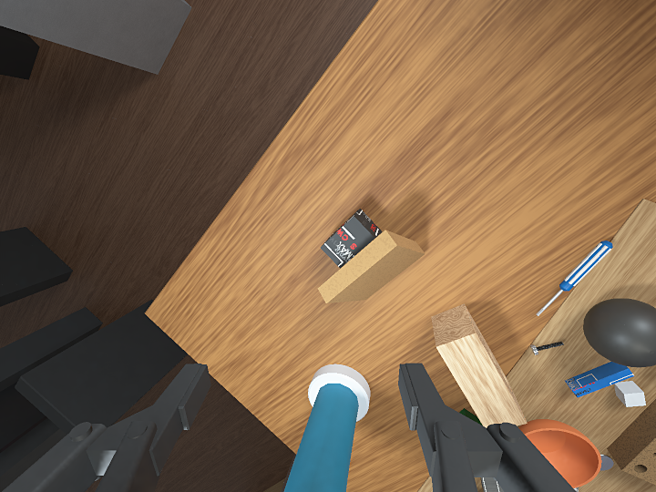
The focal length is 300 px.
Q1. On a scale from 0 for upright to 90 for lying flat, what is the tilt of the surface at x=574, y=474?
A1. About 21°.

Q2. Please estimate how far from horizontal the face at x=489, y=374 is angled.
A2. About 0°.

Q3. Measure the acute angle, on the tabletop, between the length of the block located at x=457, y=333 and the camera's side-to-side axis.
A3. About 57°.

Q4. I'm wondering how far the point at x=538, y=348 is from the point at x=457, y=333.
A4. About 0.12 metres.

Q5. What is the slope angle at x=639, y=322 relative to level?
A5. About 47°.

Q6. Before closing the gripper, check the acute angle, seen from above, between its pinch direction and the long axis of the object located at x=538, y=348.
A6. About 26°.

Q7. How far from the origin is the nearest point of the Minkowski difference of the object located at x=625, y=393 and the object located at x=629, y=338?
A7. About 0.06 metres.

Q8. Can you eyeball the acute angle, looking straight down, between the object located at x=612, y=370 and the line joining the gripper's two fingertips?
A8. About 40°.

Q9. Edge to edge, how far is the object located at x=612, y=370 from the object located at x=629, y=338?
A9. About 0.03 metres.

